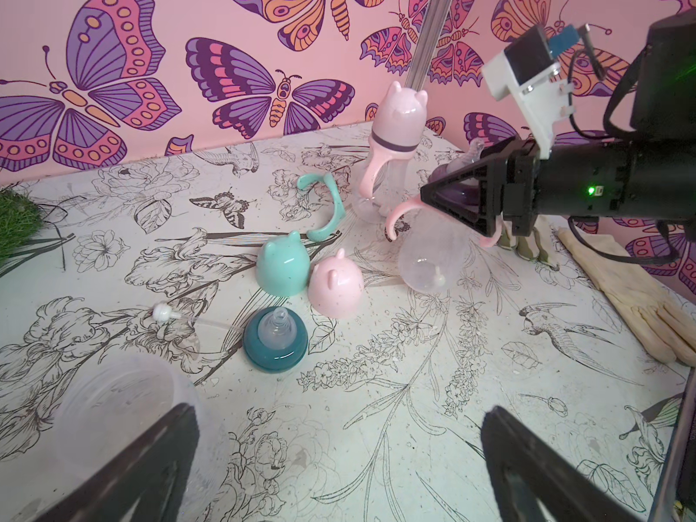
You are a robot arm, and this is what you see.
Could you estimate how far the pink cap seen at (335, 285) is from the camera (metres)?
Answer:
~0.331 metres
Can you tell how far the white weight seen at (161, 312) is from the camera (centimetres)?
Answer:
~29.7 centimetres
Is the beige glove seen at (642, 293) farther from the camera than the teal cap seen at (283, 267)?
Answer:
yes
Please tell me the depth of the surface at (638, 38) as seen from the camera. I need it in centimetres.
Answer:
~47.3 centimetres
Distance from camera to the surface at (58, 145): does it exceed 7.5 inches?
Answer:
yes
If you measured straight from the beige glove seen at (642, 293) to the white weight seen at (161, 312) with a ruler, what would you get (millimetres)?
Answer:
~691 millimetres
